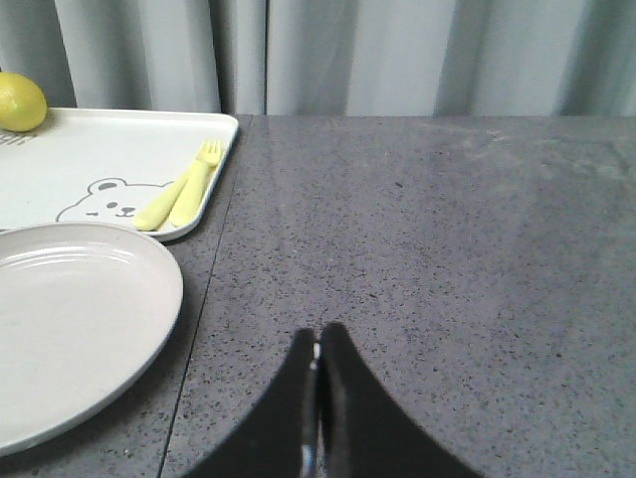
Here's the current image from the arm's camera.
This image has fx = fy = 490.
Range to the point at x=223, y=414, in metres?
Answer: 0.291 metres
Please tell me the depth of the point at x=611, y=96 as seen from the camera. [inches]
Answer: 27.7 inches
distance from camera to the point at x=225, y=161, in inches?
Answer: 21.7 inches
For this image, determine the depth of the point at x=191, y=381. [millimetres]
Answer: 309 millimetres
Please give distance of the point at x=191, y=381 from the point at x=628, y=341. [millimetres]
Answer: 293 millimetres
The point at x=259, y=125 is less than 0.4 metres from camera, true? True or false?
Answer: false
